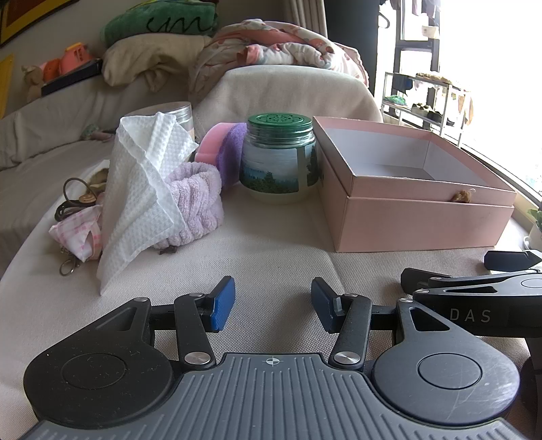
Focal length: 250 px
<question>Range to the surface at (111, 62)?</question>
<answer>66.6 centimetres</answer>
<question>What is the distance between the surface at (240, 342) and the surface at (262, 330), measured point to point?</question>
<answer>1.6 centimetres</answer>
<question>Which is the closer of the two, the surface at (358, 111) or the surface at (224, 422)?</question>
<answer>the surface at (224, 422)</answer>
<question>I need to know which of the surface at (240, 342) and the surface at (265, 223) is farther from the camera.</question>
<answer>the surface at (265, 223)</answer>
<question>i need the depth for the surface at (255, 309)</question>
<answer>15.8 centimetres</answer>
